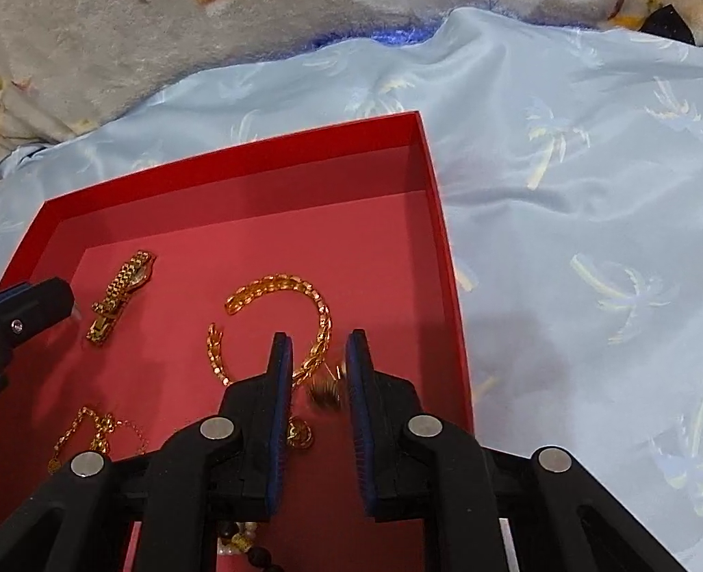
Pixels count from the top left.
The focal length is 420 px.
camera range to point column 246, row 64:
11.9 inches
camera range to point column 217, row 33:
11.1 inches
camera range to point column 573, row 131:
7.3 inches
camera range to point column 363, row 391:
3.8 inches
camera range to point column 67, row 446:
6.7 inches
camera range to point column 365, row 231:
8.2 inches
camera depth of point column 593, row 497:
2.4 inches
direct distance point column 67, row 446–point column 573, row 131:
12.0 inches
